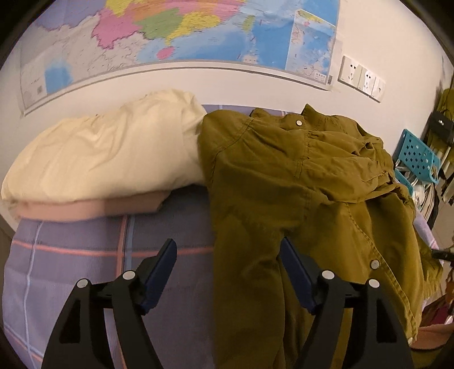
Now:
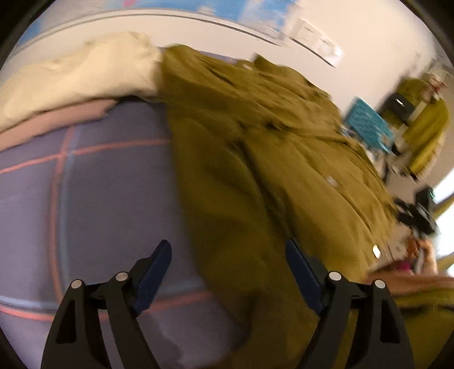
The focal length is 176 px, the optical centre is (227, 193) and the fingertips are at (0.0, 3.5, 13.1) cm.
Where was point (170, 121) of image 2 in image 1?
[212, 214]
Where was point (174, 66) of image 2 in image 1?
[214, 140]
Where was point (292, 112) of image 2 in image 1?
[344, 180]
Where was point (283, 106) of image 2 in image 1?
[335, 174]
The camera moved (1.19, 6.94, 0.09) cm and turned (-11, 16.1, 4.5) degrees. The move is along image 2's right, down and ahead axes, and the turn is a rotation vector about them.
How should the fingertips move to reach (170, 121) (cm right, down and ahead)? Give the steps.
Match in image 1: (212, 214)
Lens distortion: too large to triangulate
Depth by eye ≈ 19.4 cm
Right of the camera ≈ -6.9 cm
Down from the camera ≈ -8.8 cm
From the fingertips = (right, down, depth) - fingertips = (-6.9, -8.8, 19.4) - (0.0, 3.5, 13.1) = (-6.9, -12.3, 6.3) cm
Would closing now pinch that exact spot? no
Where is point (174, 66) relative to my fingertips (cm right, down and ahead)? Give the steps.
Match in image 1: (214, 140)
Lens distortion: too large to triangulate
Depth by eye ≈ 19.0 cm
Right of the camera ≈ -7.4 cm
Down from the camera ≈ -17.9 cm
From the fingertips = (right, down, depth) - fingertips = (-7.4, -17.9, 19.0) - (0.0, 3.5, 13.1) = (-7.4, -21.4, 5.9) cm
Would closing now pinch that exact spot? no
